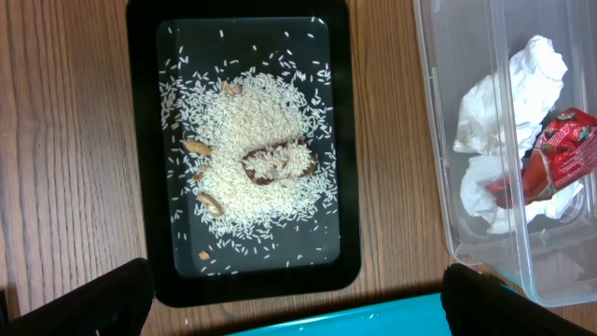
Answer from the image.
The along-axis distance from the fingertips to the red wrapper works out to 20.4 centimeters.
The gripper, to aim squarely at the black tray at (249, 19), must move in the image up.
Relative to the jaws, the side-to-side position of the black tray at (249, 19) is 4.9 centimeters to the left.
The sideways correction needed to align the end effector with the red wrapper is 26.5 centimeters to the right.
